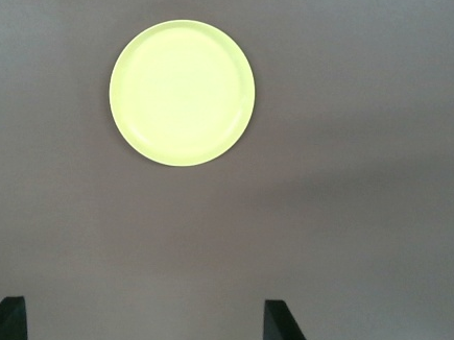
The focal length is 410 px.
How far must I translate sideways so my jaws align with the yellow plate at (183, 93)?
2.4 cm to the right.
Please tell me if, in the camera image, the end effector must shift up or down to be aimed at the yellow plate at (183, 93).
Up.
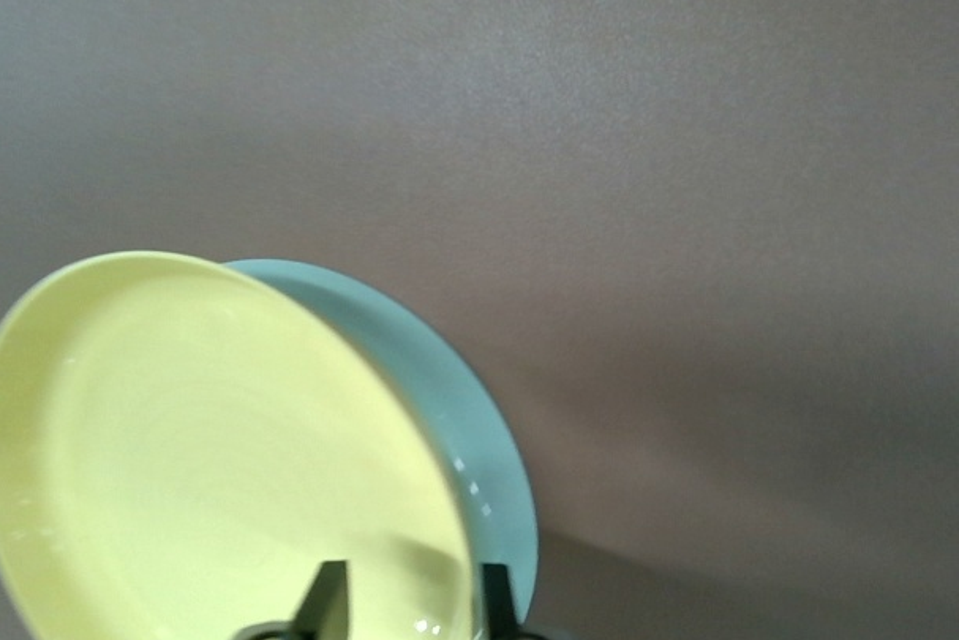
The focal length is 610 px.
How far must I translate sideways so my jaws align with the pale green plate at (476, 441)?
1.7 cm to the right.
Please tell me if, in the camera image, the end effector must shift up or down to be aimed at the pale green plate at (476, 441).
Up.
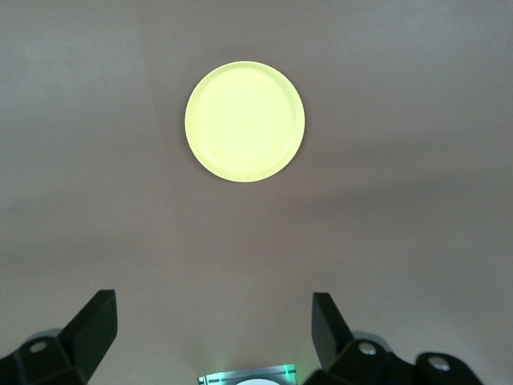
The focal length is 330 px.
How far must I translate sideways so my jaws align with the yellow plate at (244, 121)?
2.2 cm to the right.
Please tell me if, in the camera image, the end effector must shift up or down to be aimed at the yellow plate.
Up.
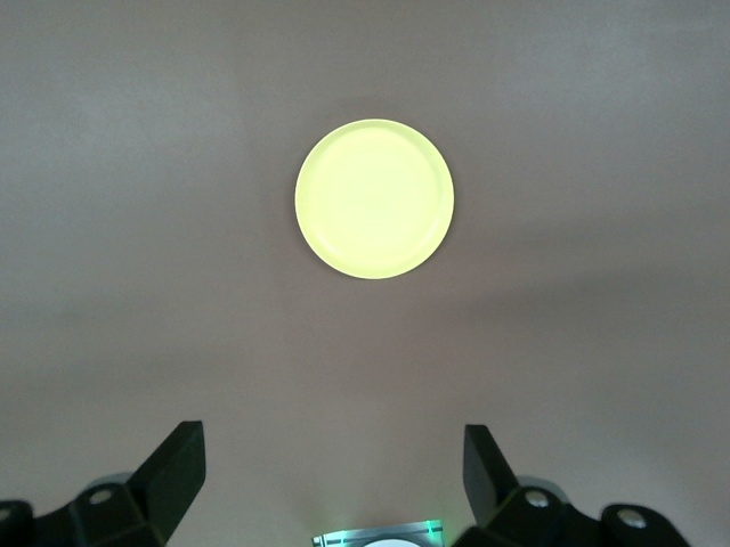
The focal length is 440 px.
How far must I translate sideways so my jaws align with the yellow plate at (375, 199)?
2.4 cm to the right.
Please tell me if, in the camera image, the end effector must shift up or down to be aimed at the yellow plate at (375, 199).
Up.
